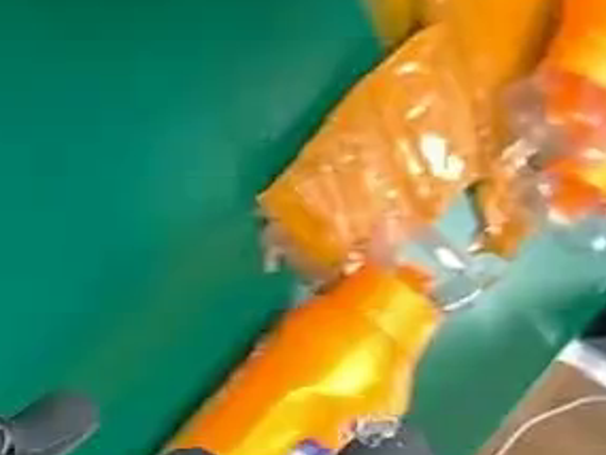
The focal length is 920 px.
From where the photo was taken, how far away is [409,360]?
0.449 metres

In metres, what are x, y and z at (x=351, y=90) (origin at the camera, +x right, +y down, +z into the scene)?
(0.021, -0.062, 0.425)

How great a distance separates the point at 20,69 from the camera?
29.5 cm

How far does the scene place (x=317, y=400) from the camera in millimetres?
419

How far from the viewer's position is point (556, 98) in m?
0.472

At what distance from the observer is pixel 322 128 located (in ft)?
1.377

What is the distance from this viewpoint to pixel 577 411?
2.551 feet

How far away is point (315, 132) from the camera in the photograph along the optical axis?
1.386 feet

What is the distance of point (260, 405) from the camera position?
1.360ft

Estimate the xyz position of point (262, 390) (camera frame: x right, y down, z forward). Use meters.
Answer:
(-0.019, 0.074, 0.418)

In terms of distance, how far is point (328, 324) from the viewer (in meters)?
0.432
